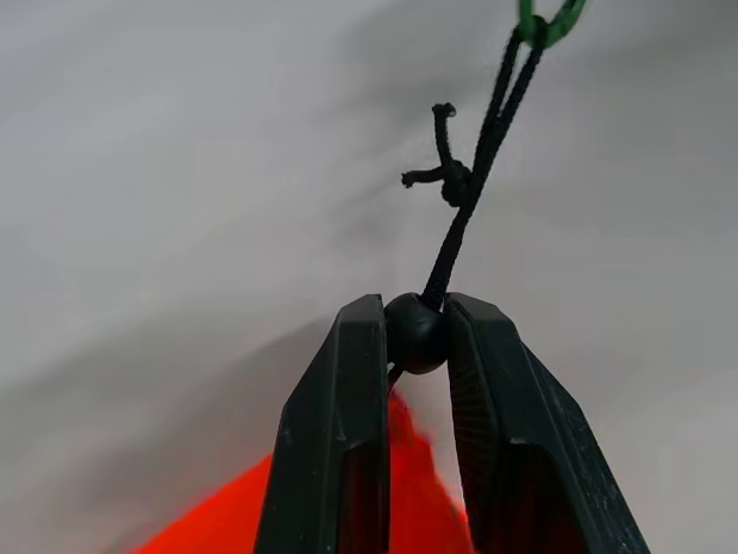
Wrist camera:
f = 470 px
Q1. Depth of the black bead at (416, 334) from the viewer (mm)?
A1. 93 millimeters, roughly.

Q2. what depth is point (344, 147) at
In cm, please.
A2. Estimated at 14.8 centimeters.

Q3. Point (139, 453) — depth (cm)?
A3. Close to 11.6 centimeters.

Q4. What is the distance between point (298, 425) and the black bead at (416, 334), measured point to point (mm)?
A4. About 36 millimeters, straight-line.

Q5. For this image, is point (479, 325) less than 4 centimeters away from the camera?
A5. no

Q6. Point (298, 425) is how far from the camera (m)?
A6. Approximately 0.064 meters.

